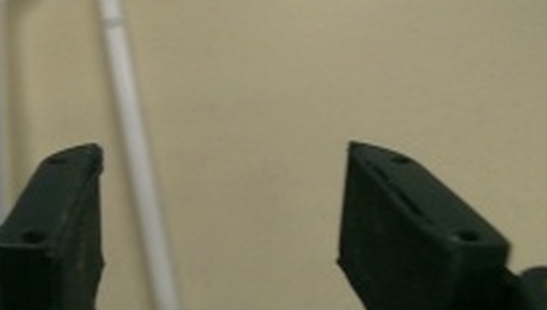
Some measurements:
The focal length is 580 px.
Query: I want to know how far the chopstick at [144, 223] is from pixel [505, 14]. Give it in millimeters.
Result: 174 millimetres.
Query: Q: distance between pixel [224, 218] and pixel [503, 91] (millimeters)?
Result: 116 millimetres.
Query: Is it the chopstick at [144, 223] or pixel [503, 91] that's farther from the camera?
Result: Pixel [503, 91].
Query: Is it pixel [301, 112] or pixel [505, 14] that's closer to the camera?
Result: Pixel [301, 112].
